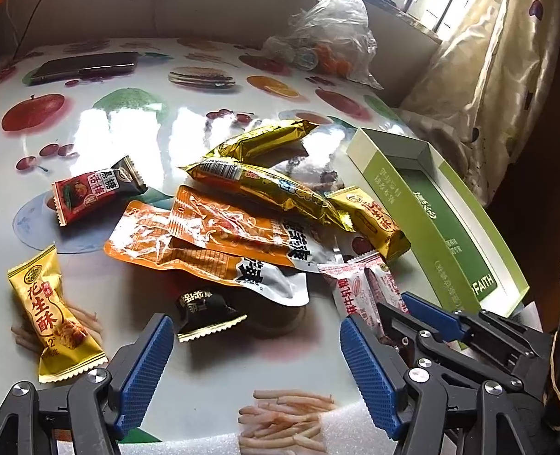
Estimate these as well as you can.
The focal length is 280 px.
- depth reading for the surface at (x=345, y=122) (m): 0.378
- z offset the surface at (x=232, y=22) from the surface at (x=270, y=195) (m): 0.286
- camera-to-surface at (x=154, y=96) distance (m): 0.278
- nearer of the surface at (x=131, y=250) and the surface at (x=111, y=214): surface at (x=131, y=250)
